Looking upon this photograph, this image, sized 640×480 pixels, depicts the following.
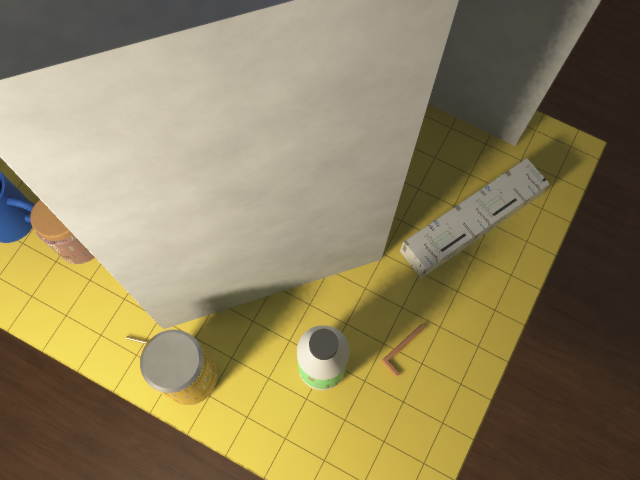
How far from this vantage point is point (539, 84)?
0.813m

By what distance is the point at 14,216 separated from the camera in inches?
33.67

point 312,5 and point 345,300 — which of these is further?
point 345,300

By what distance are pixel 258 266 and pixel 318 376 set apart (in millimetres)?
133

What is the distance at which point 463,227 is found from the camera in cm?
87.0

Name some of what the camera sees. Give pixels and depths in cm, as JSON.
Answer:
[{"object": "bottle", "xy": [322, 357], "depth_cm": 70.7}, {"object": "can", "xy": [178, 367], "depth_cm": 72.6}]

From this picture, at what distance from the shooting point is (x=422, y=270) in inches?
33.98

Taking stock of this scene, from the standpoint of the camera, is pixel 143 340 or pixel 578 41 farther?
pixel 578 41

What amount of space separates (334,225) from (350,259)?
0.457 feet

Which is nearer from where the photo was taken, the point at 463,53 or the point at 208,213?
the point at 208,213

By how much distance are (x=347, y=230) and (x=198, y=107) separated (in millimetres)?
336

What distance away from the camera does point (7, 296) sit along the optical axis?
87.4 cm

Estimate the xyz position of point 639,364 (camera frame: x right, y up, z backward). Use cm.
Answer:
(73.2, -28.5, -161.3)

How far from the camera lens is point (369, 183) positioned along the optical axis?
2.107 ft

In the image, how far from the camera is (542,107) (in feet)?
6.016

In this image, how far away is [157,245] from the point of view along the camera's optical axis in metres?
0.613

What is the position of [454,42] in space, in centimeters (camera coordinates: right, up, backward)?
(15.8, 23.2, -82.7)

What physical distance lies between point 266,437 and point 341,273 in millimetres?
219
